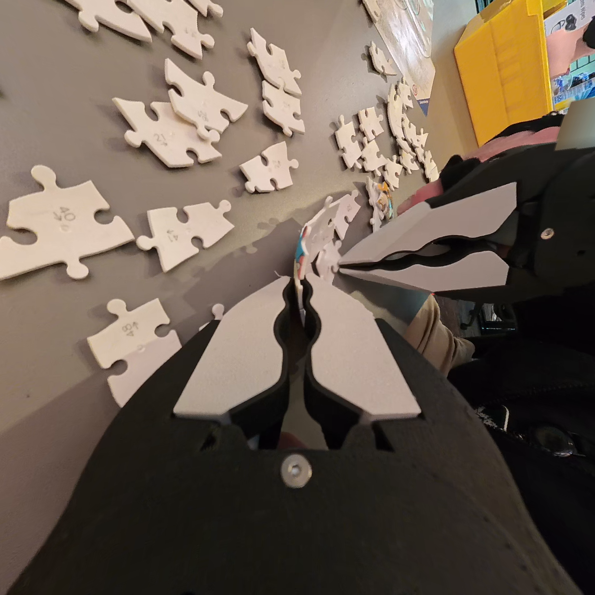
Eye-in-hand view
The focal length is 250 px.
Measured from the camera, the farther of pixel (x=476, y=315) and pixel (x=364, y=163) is pixel (x=476, y=315).
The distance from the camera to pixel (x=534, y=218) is 13.7 centimetres.
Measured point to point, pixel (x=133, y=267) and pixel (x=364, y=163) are 19.7 centimetres apart.
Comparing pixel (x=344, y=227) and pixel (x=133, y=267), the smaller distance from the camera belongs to pixel (x=133, y=267).
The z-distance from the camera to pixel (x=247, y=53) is 14.2 centimetres.
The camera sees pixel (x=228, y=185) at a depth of 12.9 centimetres.
